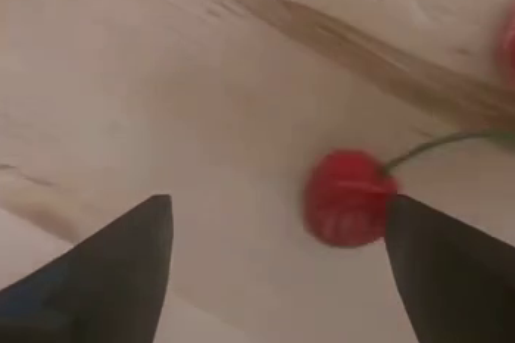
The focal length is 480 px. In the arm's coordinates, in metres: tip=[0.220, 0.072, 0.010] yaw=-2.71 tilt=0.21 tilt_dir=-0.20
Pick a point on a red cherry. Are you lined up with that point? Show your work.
Red cherry: pixel (350, 190)
Going straight down, the gripper lands at: (294, 173)
Error right in the image ~ 0.015 m
Error up in the image ~ 0.000 m
Image right, in the arm's axes = (cos(yaw), sin(yaw)) = (cos(-2.71), sin(-2.71)) = (-0.908, -0.418)
Image up, in the arm's axes = (-sin(yaw), cos(yaw)) = (0.418, -0.908)
Move = error right * image right + error up * image up = 0.015 * (-0.908, -0.418) + 0.000 * (0.418, -0.908) = (-0.014, -0.006) m
Goal = tip + move = (0.220, 0.072) + (-0.014, -0.006) = (0.206, 0.066) m
Length of the move = sqrt((-0.014)**2 + (-0.006)**2) = 0.015 m
Lined up (within 0.02 m)? 0.015 < 0.02, so yes
